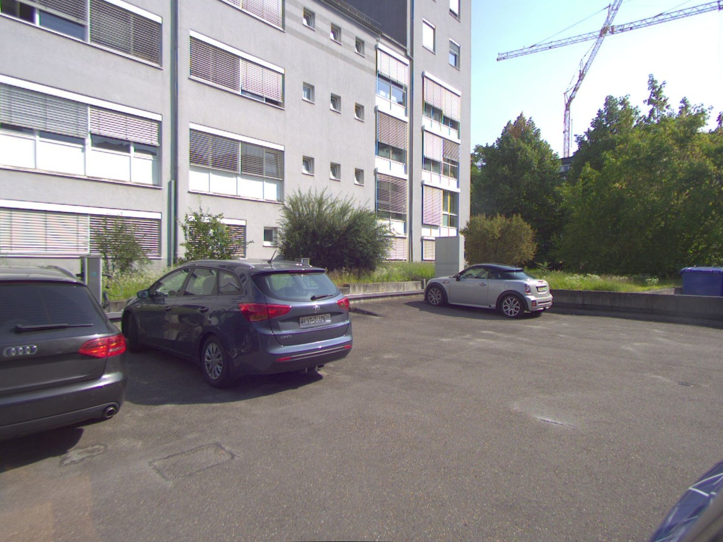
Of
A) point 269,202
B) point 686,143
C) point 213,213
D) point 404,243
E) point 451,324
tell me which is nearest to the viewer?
point 451,324

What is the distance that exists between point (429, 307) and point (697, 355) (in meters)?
6.72

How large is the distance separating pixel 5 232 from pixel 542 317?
1416 centimetres

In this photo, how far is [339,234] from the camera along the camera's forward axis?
14.0m

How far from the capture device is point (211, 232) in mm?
13373

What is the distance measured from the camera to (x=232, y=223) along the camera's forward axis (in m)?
16.5

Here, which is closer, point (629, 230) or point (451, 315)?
point (451, 315)

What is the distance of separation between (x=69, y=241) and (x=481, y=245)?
1863 centimetres

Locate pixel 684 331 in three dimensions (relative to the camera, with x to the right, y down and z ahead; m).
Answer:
(6.73, 1.21, 9.66)

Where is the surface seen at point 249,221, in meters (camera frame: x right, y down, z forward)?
(-4.28, -1.83, 16.93)

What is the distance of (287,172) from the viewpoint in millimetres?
18311

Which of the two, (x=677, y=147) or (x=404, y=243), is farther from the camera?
(x=404, y=243)

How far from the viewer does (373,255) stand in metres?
14.5

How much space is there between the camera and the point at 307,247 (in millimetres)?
13654

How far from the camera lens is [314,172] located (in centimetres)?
1953

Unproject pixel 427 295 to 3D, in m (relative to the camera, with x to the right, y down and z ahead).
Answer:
(2.05, 0.72, 14.08)

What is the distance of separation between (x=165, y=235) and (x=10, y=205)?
4.16 metres

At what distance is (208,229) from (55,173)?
4.27m

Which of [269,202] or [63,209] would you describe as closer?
[63,209]

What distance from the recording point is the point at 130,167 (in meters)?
13.7

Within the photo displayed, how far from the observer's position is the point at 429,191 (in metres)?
26.5

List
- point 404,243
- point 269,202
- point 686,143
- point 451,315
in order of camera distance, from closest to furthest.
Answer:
point 451,315, point 269,202, point 686,143, point 404,243

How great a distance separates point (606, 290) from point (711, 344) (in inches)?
179
